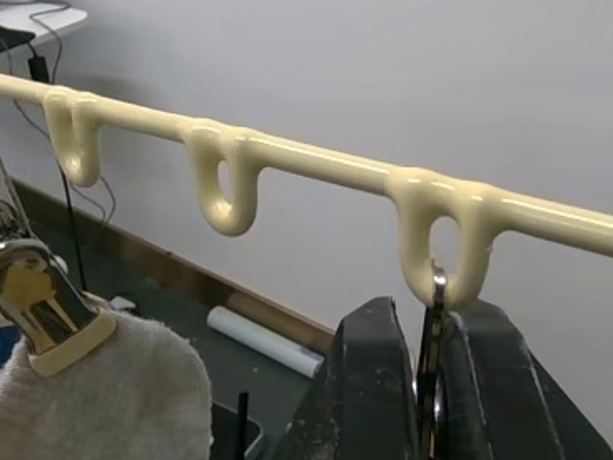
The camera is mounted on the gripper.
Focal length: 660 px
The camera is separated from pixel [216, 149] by 10.8 cm.
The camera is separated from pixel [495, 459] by 6.2 cm.
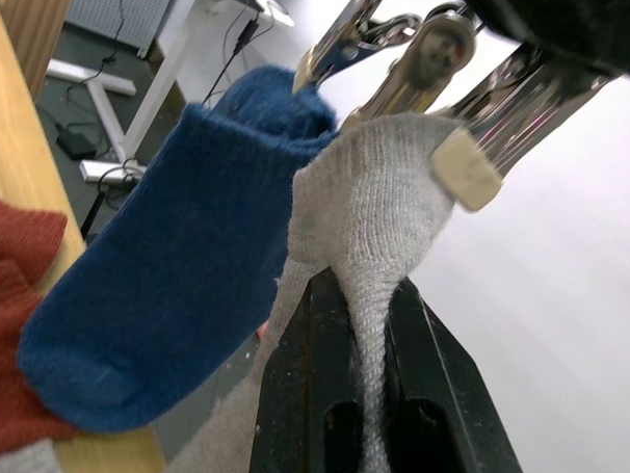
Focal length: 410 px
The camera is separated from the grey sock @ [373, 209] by 8.4 cm.
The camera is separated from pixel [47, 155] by 30.1 cm.
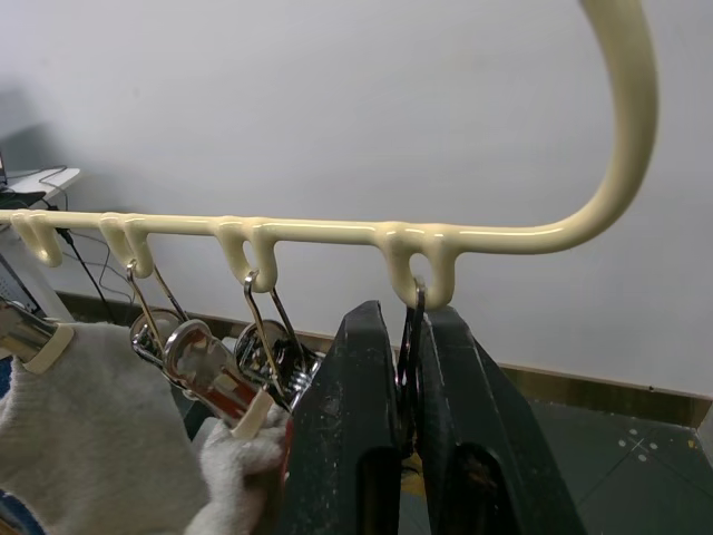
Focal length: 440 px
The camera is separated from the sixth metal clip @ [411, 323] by 8.8 cm.
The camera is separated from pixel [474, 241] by 8.1 cm.
